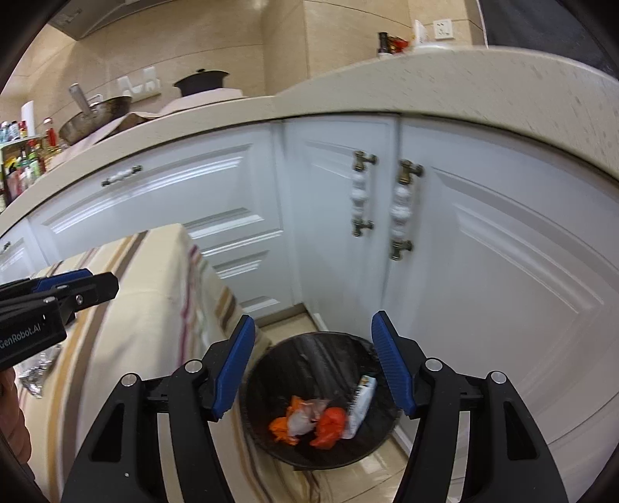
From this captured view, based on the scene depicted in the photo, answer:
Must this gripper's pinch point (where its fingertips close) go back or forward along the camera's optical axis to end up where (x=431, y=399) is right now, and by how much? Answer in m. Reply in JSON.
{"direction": "back", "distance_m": 0.070}

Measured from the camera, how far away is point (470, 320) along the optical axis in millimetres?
207

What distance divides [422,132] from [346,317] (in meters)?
0.415

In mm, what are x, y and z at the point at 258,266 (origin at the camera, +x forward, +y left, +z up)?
(722, 166, -21)

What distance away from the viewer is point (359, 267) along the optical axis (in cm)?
40.2

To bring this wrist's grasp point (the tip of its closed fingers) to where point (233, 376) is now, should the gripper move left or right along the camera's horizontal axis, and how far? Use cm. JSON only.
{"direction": "left", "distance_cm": 3.1}

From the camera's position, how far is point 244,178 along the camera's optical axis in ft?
1.861

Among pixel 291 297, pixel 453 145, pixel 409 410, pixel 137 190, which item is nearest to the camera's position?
pixel 409 410

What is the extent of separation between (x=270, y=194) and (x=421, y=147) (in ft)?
1.571

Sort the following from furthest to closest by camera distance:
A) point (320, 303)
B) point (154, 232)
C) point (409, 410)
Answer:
1. point (320, 303)
2. point (154, 232)
3. point (409, 410)

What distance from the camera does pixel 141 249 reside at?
0.325 metres

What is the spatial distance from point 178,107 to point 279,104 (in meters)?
0.288

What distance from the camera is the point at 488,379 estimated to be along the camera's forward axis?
6.1cm

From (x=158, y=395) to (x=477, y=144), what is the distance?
25.6cm

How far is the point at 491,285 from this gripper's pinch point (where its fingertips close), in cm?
17.2

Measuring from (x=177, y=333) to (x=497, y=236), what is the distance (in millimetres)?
333

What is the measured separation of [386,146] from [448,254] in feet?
0.462

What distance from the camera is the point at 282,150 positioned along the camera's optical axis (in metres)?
0.570

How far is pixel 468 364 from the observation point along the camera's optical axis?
0.214 meters

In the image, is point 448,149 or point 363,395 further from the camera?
point 363,395

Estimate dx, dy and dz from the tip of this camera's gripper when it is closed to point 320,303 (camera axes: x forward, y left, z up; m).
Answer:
(0.544, -0.022, -0.087)

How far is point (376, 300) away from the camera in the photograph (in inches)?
15.08

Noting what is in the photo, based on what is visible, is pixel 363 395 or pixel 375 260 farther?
pixel 363 395

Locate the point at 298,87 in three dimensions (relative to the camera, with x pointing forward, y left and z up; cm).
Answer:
(34.2, 2.5, 30.7)

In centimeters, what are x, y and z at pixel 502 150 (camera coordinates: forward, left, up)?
(12.6, -14.8, 8.6)

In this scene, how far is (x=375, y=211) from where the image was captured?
311 millimetres

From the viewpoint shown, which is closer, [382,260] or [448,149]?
[448,149]
